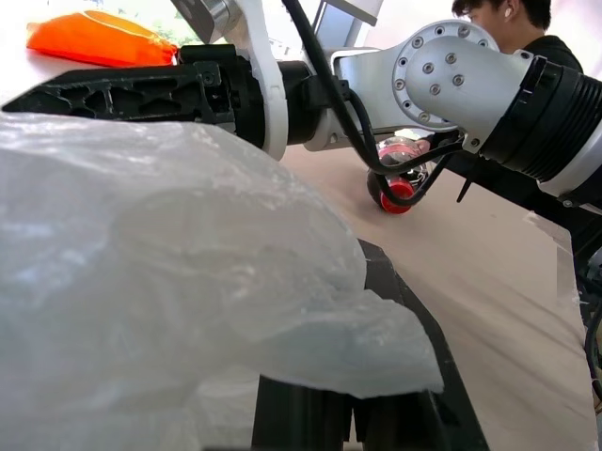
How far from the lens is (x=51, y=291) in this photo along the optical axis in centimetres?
7.1

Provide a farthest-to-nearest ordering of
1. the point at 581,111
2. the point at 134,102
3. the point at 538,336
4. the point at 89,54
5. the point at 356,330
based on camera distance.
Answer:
the point at 89,54
the point at 538,336
the point at 581,111
the point at 134,102
the point at 356,330

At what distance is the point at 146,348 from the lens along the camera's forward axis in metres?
0.07

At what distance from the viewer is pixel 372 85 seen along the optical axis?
0.673 feet

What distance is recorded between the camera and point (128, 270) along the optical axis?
0.236 feet

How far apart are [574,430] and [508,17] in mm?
1049

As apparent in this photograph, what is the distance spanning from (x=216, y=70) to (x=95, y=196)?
9.1 cm

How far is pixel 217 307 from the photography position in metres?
0.07

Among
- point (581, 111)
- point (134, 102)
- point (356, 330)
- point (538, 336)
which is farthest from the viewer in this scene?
point (538, 336)

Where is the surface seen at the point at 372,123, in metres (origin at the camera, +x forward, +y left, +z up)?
(0.209, -0.040, 0.058)

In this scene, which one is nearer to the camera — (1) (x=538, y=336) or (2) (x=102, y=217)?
(2) (x=102, y=217)

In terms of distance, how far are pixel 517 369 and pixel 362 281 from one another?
232mm

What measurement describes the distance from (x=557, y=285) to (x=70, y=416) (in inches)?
17.34

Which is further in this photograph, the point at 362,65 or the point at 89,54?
the point at 89,54

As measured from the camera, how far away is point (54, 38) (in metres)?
0.46

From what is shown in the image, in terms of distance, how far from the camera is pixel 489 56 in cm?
19.1

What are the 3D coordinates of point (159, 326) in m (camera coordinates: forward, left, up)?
(0.072, 0.027, -0.020)

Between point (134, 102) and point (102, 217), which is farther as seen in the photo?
point (134, 102)

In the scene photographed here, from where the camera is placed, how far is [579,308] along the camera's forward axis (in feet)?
1.16

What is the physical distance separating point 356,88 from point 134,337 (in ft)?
0.58

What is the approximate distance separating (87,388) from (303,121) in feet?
0.51

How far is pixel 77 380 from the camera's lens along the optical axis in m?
0.08

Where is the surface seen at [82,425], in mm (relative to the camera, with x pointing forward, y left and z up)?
(93, 55, -50)
